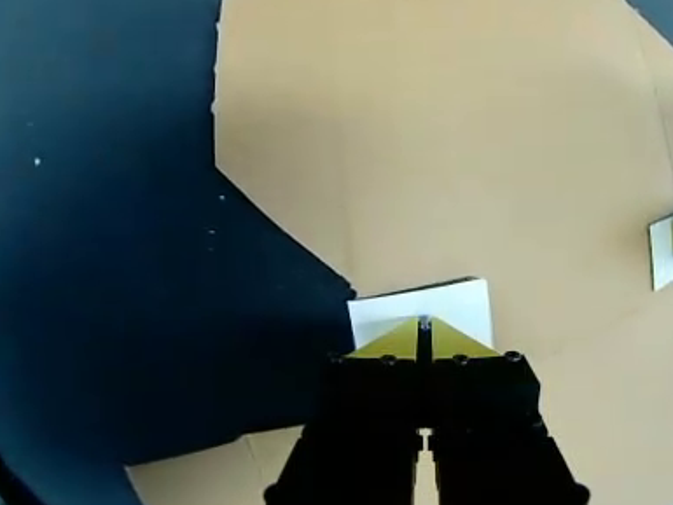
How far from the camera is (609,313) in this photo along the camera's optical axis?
0.126 meters

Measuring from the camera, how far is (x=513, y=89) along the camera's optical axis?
117mm

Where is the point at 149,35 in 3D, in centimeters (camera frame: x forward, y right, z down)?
(9.9, -6.9, -6.7)

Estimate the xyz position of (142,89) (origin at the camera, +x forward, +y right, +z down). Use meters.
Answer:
(0.099, -0.066, -0.047)

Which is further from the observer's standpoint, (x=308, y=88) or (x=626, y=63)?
(x=626, y=63)

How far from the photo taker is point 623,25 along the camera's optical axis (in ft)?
0.420

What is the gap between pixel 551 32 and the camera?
0.120 metres

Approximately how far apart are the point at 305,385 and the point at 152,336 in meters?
0.048

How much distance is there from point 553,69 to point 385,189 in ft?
0.305

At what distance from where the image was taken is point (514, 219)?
0.117 metres

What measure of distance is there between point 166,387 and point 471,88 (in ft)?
0.470

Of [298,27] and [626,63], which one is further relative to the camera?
[626,63]

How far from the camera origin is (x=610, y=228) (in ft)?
0.410

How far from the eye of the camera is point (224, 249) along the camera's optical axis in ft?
0.344

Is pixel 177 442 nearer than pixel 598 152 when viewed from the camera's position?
Yes

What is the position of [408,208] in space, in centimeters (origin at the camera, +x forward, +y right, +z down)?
(11.2, 2.2, -1.3)

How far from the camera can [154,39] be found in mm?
99

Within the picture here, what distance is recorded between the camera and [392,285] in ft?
0.364

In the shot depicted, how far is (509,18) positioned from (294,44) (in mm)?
90

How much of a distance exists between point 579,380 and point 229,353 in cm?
13.3

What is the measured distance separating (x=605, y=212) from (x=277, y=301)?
0.133 meters
